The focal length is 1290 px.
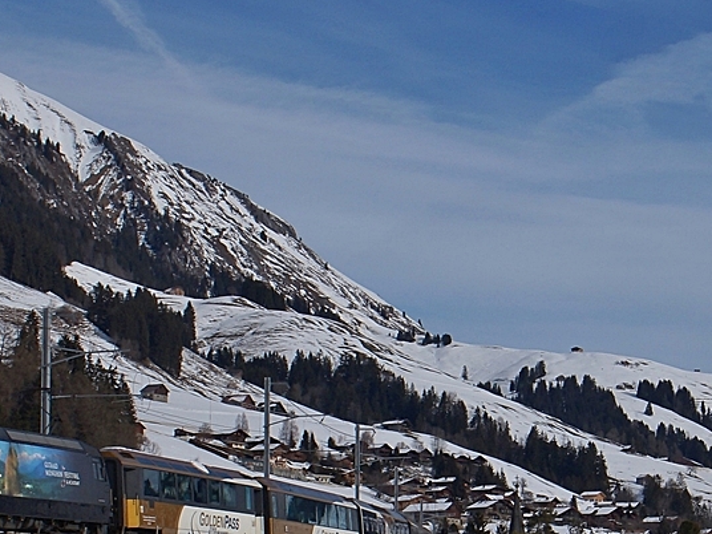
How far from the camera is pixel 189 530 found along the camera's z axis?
45.8 m

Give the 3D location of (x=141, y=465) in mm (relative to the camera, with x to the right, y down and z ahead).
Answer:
(-7199, 6724, 44129)

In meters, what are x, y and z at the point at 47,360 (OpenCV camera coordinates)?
(-9.37, 2.89, 40.41)

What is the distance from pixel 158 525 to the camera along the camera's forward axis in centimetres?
4445

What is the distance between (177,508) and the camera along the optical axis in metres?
45.2

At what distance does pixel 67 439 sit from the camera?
133ft

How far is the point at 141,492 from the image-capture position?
144ft

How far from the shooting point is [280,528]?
51.5 meters

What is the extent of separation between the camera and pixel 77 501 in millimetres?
40711

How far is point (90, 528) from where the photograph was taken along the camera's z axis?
143 ft

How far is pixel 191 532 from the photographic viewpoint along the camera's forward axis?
45.9 metres

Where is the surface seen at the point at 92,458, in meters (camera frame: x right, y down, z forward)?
(-8.39, 6.17, 42.02)
